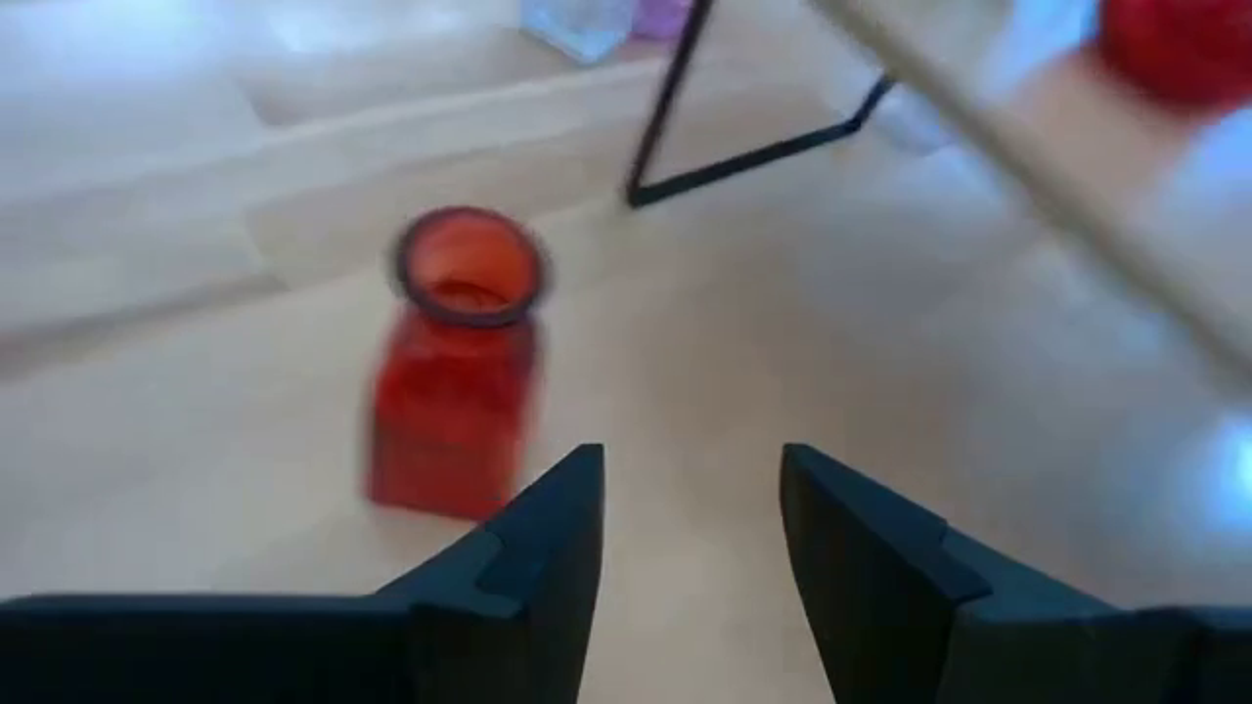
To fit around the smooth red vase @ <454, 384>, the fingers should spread 1.7 in.
